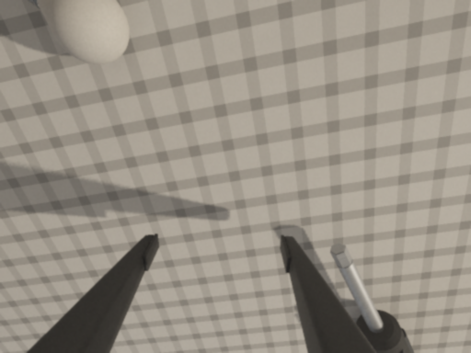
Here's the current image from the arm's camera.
Taken left-right from the claw, the bulb is located 4.1 centimeters to the left.
Taken left-right from the claw, the spot at pixel (x=120, y=176) is located 5.2 centimeters to the left.
Taken left-right from the claw, the screwdriver is located 8.9 centimeters to the right.
Taken left-right from the claw, the spot at pixel (x=313, y=64) is located 4.1 centimeters to the right.
Taken left-right from the claw, the spot at pixel (x=44, y=53) is located 7.5 centimeters to the left.
